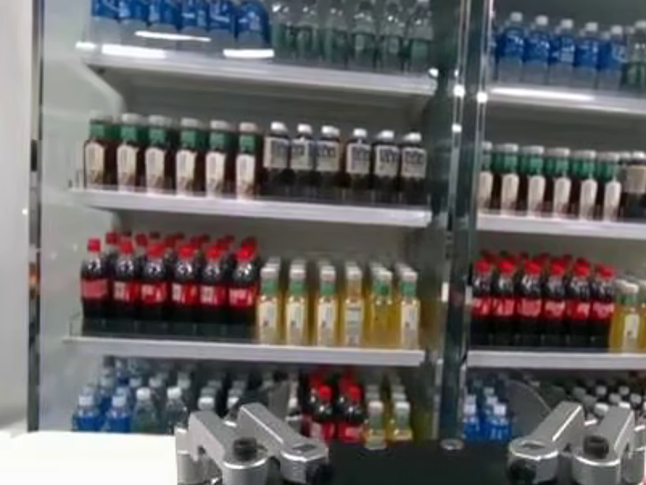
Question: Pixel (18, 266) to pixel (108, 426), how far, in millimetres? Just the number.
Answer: 904

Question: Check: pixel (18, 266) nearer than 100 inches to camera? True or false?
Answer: True

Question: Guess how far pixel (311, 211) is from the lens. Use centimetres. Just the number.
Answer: 133.1

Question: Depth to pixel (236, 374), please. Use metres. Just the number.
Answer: 1.574

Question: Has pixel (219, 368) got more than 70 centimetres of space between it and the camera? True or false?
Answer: True

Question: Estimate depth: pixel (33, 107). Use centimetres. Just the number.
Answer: 123.0

